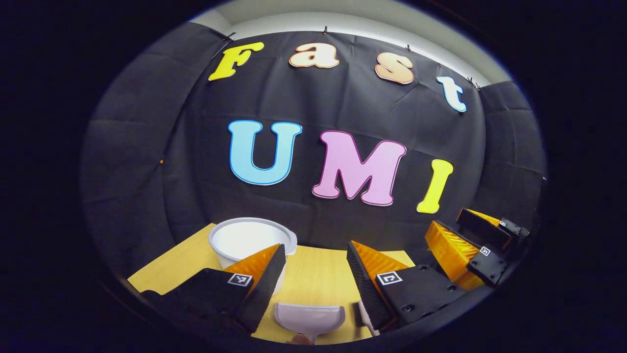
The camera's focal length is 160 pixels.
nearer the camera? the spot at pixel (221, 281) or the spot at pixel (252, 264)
the spot at pixel (221, 281)
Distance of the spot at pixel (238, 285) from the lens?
about 5.6 cm
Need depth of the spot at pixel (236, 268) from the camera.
about 8.0 cm
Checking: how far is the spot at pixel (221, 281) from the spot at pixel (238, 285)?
about 1.2 cm
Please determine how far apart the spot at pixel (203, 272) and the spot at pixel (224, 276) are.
about 1.6 cm
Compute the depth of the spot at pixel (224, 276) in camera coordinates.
about 6.1 cm
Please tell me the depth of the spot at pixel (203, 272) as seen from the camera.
about 6.0 cm
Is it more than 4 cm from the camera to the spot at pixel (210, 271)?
yes
